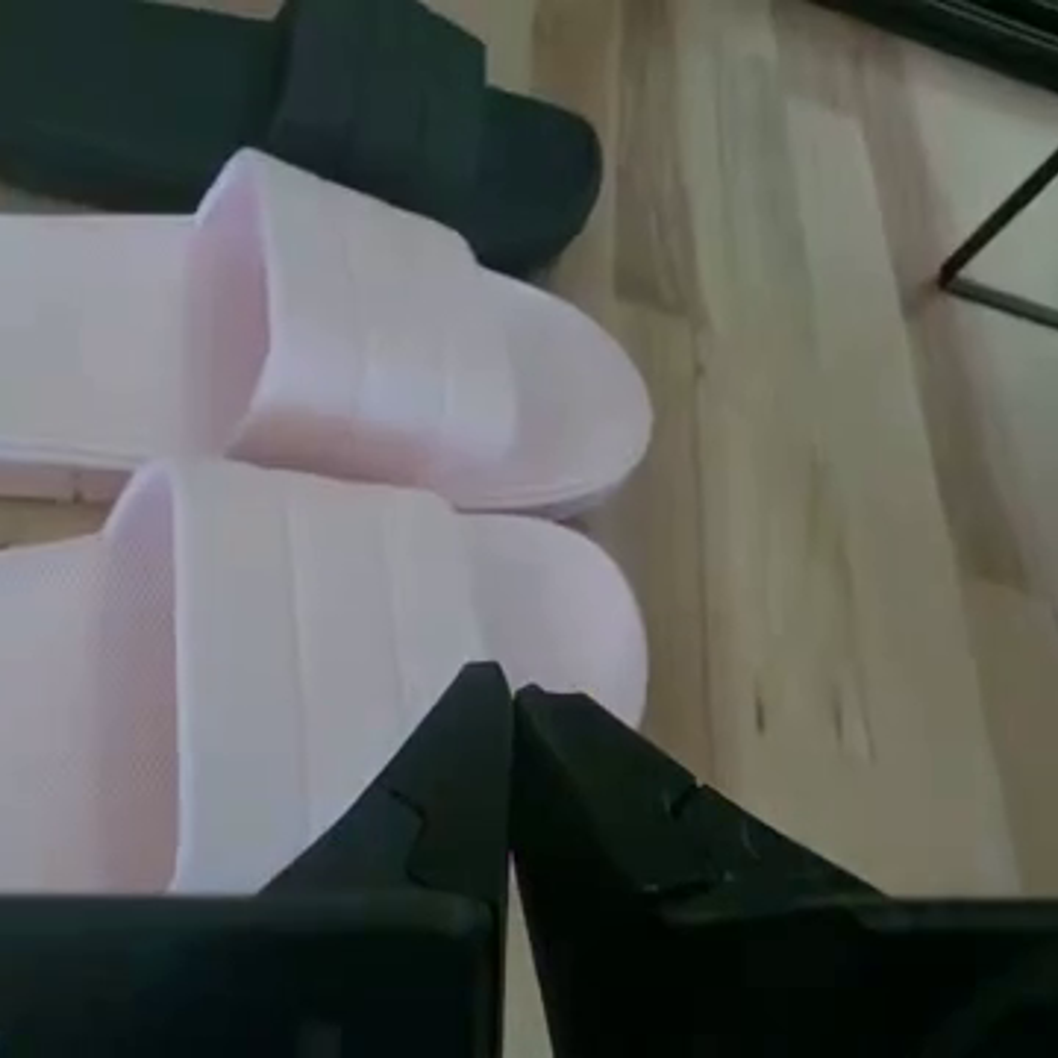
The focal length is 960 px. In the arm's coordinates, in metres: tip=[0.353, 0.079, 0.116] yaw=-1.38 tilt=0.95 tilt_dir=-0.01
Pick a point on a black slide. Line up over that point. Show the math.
Black slide: pixel (89, 98)
Spot straight below the gripper: (305, 915)
Offset right in the picture ≈ -0.089 m
Offset up in the picture ≈ 0.229 m
Picture right, in the arm's axes = (cos(yaw), sin(yaw)) = (cos(-1.38), sin(-1.38)) = (0.190, -0.982)
Picture up, in the arm's axes = (-sin(yaw), cos(yaw)) = (0.982, 0.190)
Move = offset right × picture right + offset up × picture up = -0.089 × (0.190, -0.982) + 0.229 × (0.982, 0.190) = (0.208, 0.131) m
Goal = tip + move = (0.353, 0.079) + (0.208, 0.131) = (0.561, 0.210) m
Distance to move = √(0.208² + 0.131²) = 0.246 m
Lined up before moving (within 0.02 m)? 0.246 ≥ 0.02, so no
